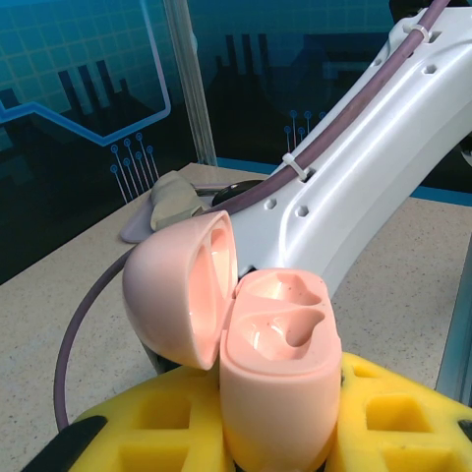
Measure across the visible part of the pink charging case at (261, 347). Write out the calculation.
True span ≈ 4.5 cm
Endpoints: (167, 227), (332, 439)
Span in pixels = sqrt((332 - 167)^2 + (439 - 227)^2) = 269 px
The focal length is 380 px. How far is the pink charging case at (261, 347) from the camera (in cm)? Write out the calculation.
Distance = focal length * true span / span in pixels = 380 * 4.5 / 269 = 6.4 cm
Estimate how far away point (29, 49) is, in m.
0.641
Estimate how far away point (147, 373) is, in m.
0.485
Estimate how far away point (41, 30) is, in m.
0.652
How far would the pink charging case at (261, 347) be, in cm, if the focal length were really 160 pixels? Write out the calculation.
Distance = focal length * true span / span in pixels = 160 * 4.5 / 269 = 2.7 cm
